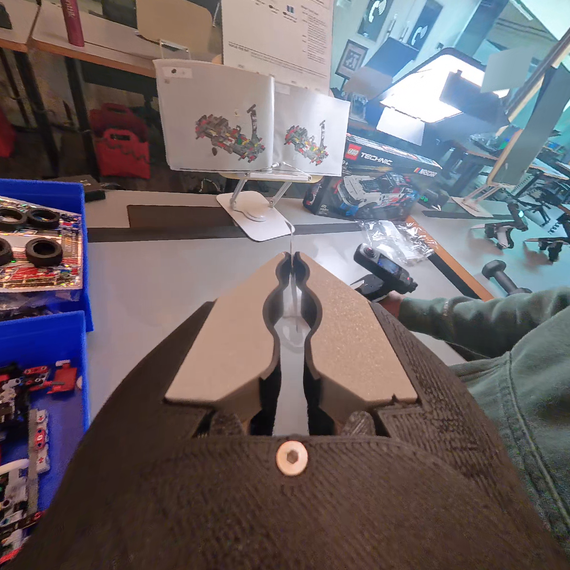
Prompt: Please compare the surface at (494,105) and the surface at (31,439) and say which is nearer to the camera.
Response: The surface at (31,439)

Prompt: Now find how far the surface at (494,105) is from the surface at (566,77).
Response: ~839 mm

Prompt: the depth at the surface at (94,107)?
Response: ~2092 mm

